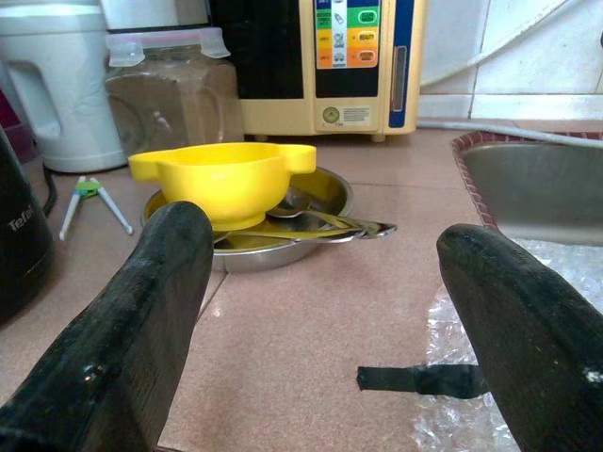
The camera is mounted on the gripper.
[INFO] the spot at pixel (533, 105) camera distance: 0.56 metres
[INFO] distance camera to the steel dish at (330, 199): 0.32 metres
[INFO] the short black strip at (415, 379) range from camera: 0.18 metres
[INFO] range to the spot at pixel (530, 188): 0.53 metres
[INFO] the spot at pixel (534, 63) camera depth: 0.53 metres
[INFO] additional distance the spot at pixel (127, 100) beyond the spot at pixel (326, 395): 0.20 metres
